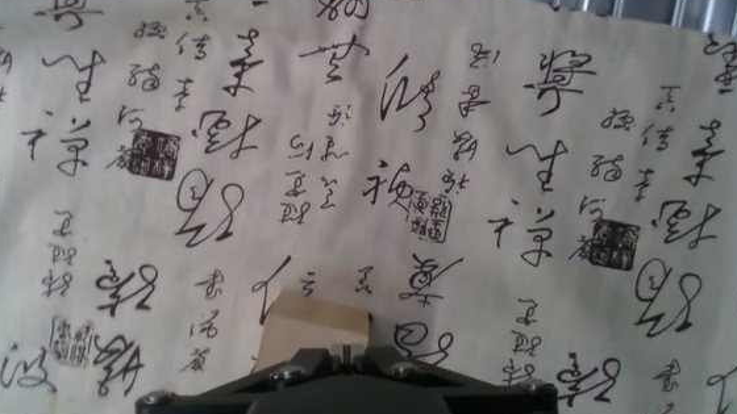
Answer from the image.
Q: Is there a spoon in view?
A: No, there's no spoon in view.
Q: I need the actual distance from the point at (x=303, y=233) to the cloth at (x=486, y=132), not the on-screen one. (Unit: inches) Roughly is fine. Don't use digits.
A: Five inches
Q: For this image, determine the depth of the cloth at (x=486, y=132). (Unit: inches) Roughly is fine. Don't use digits.
A: Fifteen inches
Q: How far off is the point at (x=303, y=233) from whoever took this picture, in inches? Roughly is fine. Don't use digits.
A: Fifteen inches
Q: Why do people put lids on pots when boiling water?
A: A lid traps heat, so the water boils faster.
Q: What distance separates the point at (x=525, y=142) from the point at (x=352, y=305), in inches? Roughly is fine. Don't use digits.
A: Six inches
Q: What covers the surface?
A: Pale fabric or paper with black calligraphy
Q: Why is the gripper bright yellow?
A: The gripper isn't yellow; it's black.
